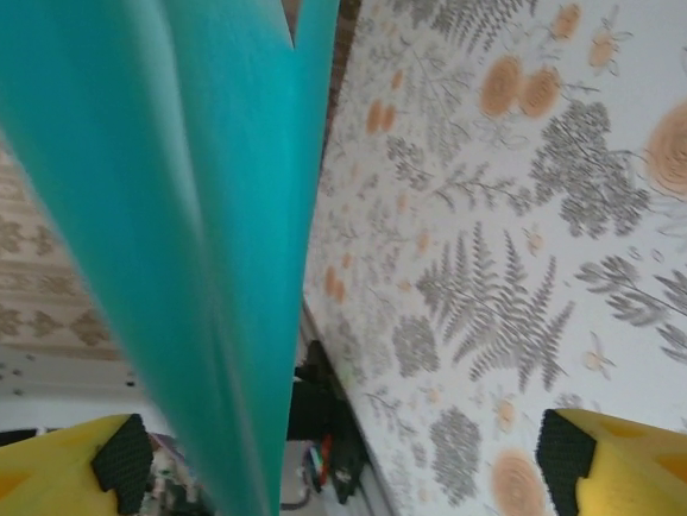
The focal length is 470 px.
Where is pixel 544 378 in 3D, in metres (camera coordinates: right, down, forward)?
(0.108, 0.065, 0.248)

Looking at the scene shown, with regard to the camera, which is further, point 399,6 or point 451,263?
point 399,6

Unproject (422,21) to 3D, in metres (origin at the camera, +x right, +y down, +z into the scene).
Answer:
(0.074, -0.220, 0.430)

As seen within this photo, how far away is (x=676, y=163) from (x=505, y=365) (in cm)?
13.9

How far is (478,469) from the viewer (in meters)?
0.288

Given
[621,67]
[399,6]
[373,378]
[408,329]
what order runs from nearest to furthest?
[621,67]
[408,329]
[373,378]
[399,6]

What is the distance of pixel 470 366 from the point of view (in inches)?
12.11

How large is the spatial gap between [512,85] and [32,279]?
67.7 centimetres

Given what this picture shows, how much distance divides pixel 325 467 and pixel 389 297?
207mm

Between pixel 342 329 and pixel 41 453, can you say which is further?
pixel 342 329

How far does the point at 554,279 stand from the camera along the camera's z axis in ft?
0.821

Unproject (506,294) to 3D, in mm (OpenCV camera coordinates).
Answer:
(100, 22, 284)

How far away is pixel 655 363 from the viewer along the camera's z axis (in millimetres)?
194

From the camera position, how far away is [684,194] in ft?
0.627

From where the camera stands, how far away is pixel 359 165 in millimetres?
537

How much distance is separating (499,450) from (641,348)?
4.30 inches

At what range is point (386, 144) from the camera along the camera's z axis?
47.5 centimetres

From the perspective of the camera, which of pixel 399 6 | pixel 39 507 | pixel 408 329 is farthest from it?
pixel 399 6

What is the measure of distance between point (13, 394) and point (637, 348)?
0.433m

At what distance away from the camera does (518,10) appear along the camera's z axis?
303 mm

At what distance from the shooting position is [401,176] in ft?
1.426

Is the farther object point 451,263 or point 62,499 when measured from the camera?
point 451,263

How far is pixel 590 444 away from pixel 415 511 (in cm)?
31.5
